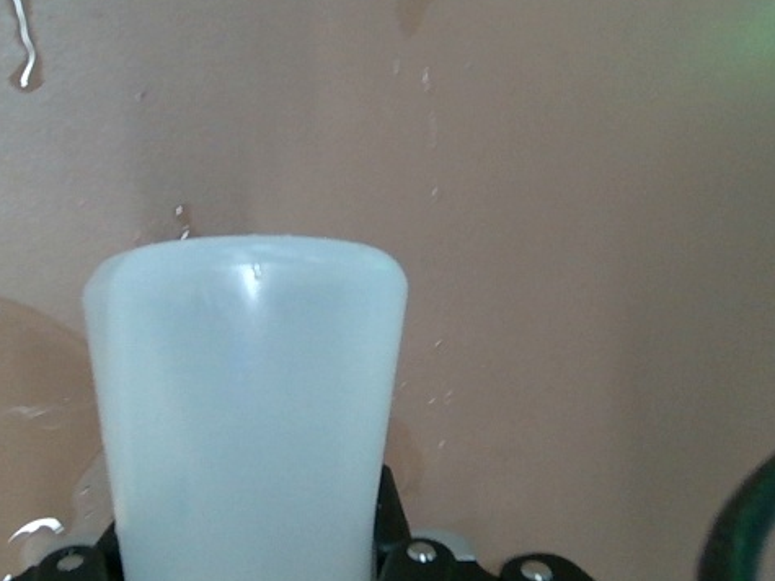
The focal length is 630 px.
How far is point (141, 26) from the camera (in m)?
0.29
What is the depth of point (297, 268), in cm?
10.7
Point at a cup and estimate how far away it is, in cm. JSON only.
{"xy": [243, 351], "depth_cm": 10.3}
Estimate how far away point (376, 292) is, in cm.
11.4
